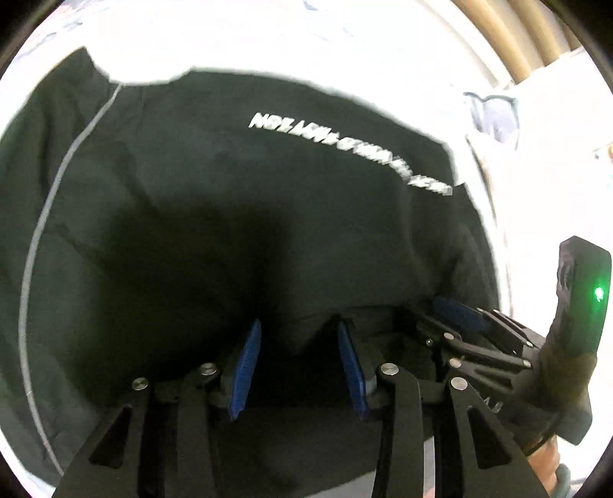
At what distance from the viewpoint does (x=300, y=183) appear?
13.0 cm

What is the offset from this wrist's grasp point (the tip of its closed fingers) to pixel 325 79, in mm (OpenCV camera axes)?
(32, -288, 130)

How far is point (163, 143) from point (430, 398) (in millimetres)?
182

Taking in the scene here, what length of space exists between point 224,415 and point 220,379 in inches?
0.55

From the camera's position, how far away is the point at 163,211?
4.49 inches

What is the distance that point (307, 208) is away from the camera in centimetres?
13.1

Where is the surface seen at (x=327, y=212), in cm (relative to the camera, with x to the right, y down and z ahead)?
(1.4, -2.8, 13.4)

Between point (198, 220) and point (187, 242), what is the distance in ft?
0.043

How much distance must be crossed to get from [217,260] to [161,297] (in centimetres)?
3.7

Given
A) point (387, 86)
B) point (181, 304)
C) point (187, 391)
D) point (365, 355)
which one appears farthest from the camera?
point (387, 86)

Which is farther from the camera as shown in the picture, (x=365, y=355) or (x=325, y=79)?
(x=325, y=79)

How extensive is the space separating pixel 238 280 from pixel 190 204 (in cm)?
5.0

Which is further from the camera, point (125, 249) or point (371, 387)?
point (125, 249)

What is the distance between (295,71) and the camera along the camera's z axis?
0.237m

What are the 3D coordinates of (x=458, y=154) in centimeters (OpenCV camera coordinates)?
(35.0, -24.1, 41.5)

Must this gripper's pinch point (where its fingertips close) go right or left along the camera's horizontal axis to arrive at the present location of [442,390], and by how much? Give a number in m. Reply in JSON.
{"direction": "right", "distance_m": 0.050}

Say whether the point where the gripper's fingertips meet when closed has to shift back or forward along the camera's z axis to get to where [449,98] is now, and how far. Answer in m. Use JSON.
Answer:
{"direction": "forward", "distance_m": 0.345}

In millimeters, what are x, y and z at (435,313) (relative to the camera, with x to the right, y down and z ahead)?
(91, 37, 144)

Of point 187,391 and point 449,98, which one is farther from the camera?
point 449,98

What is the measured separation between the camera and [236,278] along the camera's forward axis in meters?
0.125

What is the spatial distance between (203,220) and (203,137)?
52 mm

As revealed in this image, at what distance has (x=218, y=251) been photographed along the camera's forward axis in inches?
4.78

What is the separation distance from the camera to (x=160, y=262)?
111 mm

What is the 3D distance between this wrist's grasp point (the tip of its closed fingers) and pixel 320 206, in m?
0.066

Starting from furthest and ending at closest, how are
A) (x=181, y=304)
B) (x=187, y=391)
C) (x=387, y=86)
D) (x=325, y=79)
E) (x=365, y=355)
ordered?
(x=387, y=86) > (x=325, y=79) > (x=181, y=304) > (x=365, y=355) > (x=187, y=391)

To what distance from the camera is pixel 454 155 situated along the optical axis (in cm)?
40.4

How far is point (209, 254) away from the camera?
0.120 meters
